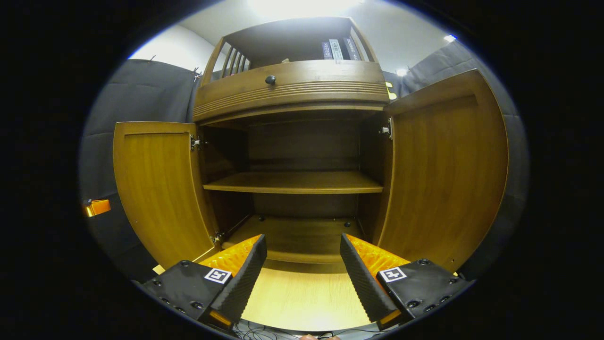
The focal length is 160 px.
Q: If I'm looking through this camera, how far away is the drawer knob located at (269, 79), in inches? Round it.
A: 11 inches
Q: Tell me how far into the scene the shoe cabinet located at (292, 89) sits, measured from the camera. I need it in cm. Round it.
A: 30 centimeters
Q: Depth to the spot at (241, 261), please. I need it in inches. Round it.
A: 4 inches
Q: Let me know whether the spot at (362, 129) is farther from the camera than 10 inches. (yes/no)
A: Yes
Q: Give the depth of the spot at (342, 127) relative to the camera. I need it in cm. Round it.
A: 65 centimeters
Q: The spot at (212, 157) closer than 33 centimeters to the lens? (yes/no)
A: No
